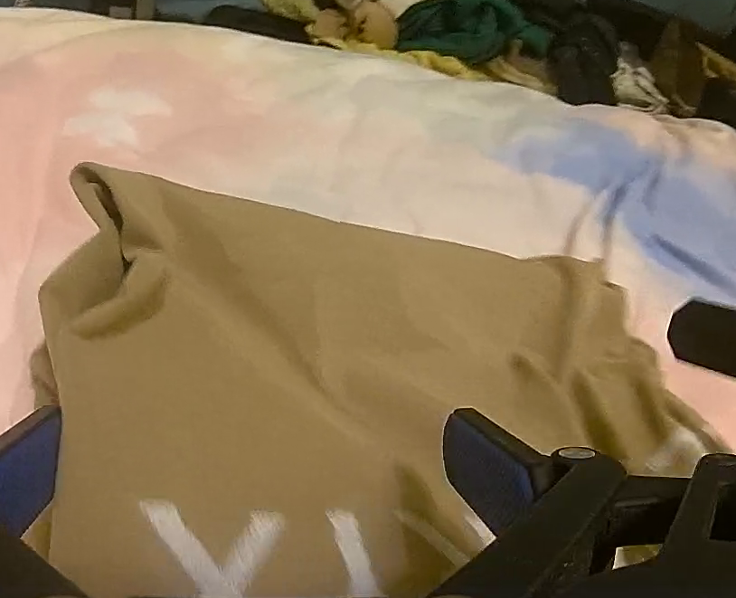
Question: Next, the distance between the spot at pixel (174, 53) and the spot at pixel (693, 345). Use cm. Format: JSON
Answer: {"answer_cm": 44}

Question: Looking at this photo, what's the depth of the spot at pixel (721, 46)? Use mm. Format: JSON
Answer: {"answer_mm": 1606}

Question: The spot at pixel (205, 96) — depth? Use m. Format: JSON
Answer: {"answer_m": 0.45}

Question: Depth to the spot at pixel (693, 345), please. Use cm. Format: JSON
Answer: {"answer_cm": 18}

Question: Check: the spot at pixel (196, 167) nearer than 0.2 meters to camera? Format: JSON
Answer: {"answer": false}

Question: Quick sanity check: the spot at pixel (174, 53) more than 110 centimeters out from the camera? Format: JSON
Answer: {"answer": false}

